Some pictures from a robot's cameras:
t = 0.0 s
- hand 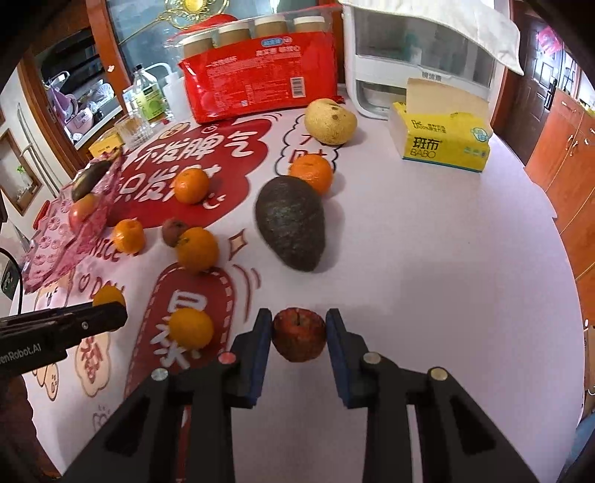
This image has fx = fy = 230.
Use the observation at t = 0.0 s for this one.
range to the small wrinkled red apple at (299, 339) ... 11.0 centimetres
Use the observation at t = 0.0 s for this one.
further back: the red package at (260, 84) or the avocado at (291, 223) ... the red package
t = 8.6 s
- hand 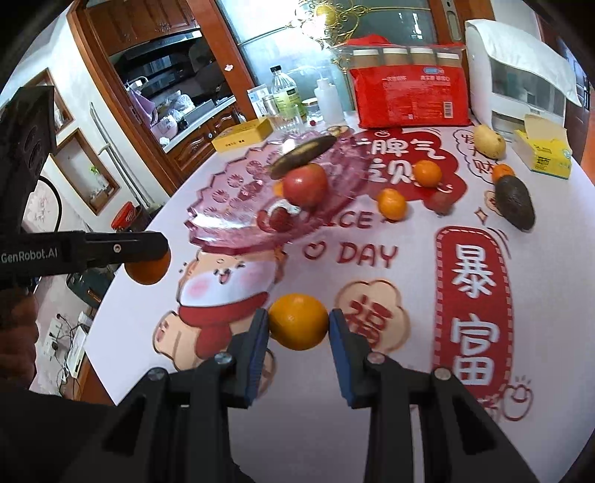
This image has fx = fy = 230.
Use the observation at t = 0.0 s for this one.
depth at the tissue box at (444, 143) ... 21.4 centimetres
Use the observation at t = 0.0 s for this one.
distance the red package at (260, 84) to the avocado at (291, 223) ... 32.5 centimetres
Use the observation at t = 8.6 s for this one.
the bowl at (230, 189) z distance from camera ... 37.5 centimetres
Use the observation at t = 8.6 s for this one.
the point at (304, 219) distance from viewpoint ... 32.1 centimetres
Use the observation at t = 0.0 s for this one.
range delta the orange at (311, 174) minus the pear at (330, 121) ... -3.5 centimetres
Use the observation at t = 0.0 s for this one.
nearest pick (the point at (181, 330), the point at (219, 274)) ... the point at (181, 330)
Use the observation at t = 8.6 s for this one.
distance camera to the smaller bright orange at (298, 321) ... 10.9 centimetres
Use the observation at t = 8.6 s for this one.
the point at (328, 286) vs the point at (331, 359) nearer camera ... the point at (331, 359)
